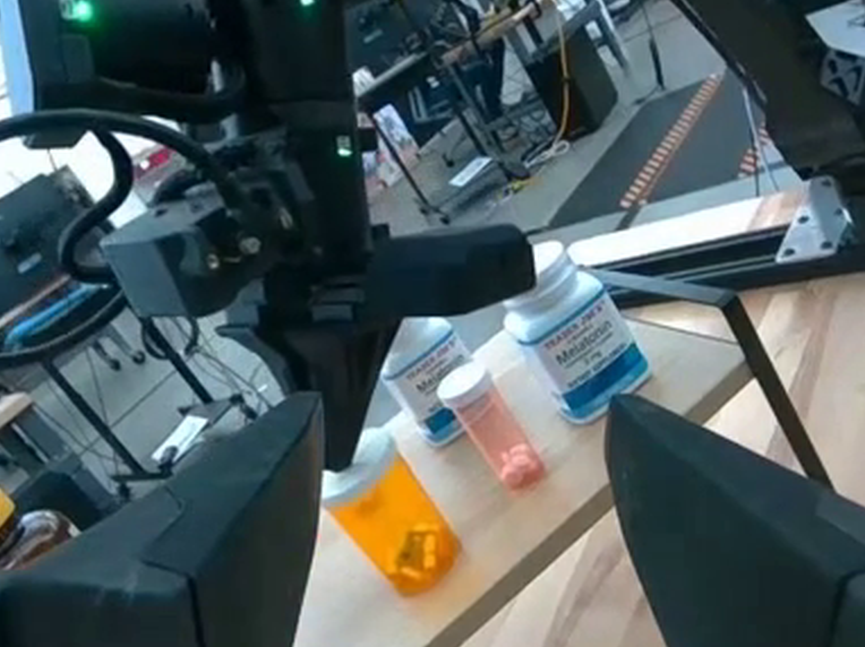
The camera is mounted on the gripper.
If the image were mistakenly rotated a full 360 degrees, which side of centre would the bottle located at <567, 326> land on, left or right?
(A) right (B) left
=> (A)
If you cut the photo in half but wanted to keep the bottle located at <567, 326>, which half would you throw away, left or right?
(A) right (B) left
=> (B)
